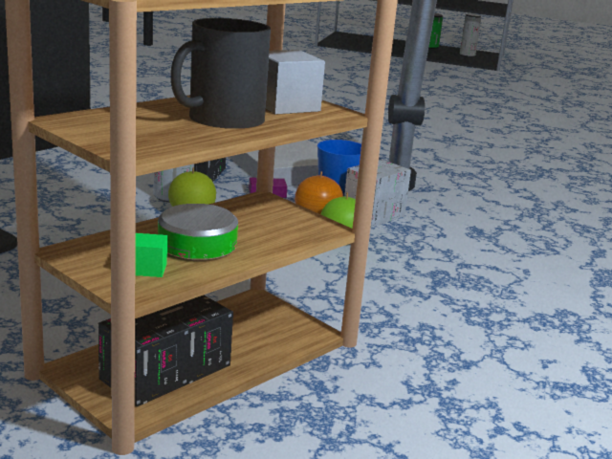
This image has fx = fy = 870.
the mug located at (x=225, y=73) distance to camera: 85 centimetres
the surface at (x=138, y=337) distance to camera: 90 centimetres
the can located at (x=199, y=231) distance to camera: 90 centimetres
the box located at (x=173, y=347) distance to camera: 91 centimetres
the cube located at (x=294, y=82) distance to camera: 94 centimetres
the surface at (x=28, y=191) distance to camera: 87 centimetres
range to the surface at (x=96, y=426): 89 centimetres
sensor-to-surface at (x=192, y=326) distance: 92 centimetres
